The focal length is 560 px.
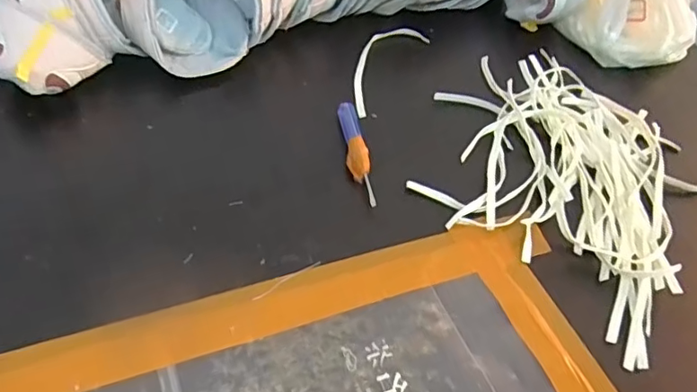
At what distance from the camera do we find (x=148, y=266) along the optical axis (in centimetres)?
40.0

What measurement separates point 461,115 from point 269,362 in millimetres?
311

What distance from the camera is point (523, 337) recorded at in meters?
0.388

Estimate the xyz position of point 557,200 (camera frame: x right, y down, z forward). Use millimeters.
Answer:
(173, 3, 462)

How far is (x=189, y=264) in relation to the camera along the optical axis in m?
0.404

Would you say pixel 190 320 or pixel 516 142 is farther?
pixel 516 142

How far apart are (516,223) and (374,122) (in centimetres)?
15.9

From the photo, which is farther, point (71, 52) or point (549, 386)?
point (71, 52)

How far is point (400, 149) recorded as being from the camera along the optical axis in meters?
0.496

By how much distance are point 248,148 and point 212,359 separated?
207 mm

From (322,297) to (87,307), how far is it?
0.521 feet

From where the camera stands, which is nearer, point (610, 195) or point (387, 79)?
point (610, 195)

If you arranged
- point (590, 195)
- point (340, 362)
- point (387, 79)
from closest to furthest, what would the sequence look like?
1. point (340, 362)
2. point (590, 195)
3. point (387, 79)

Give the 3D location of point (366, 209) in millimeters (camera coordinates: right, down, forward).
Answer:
(14, 10, 449)

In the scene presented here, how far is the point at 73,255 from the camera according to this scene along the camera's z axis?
1.313ft

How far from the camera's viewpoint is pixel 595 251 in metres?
0.438

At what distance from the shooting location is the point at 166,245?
16.27 inches

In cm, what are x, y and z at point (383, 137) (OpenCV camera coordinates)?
(3.1, -5.3, 50.3)

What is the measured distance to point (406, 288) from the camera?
0.403 m

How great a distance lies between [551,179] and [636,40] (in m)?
0.260

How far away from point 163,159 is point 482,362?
312 mm

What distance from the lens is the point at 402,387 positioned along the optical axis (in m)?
0.352

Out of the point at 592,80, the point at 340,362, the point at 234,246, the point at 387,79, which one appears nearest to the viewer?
the point at 340,362
